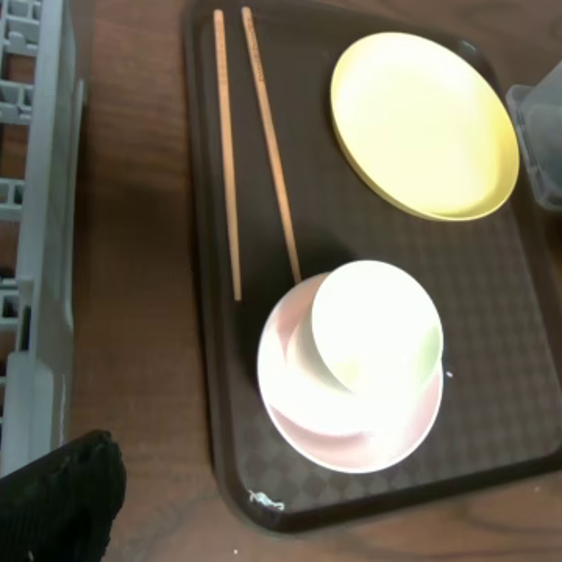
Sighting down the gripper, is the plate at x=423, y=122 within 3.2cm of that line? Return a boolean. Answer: False
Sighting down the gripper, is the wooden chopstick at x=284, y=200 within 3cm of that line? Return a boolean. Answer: False
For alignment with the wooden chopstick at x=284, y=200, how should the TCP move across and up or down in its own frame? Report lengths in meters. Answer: Left 0.047m; down 0.037m
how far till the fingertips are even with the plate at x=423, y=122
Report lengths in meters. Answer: 0.397m
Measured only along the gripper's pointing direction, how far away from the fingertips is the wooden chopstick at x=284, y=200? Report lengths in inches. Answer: 11.3in
